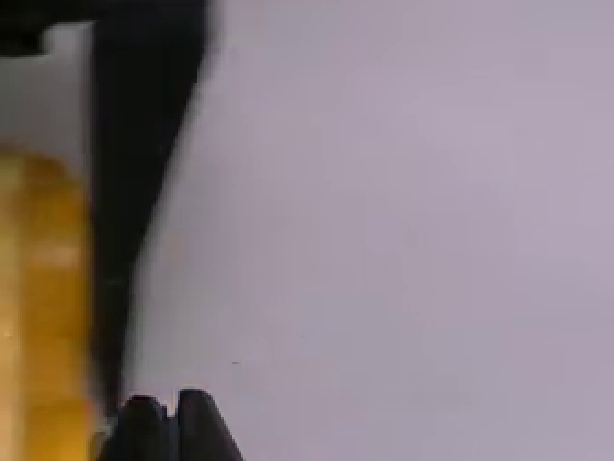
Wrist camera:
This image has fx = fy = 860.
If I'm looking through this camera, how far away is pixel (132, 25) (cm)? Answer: It's about 12.5 cm away.
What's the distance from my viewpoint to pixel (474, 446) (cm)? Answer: 19.5 cm, roughly.
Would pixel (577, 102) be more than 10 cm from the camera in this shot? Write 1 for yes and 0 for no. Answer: 1
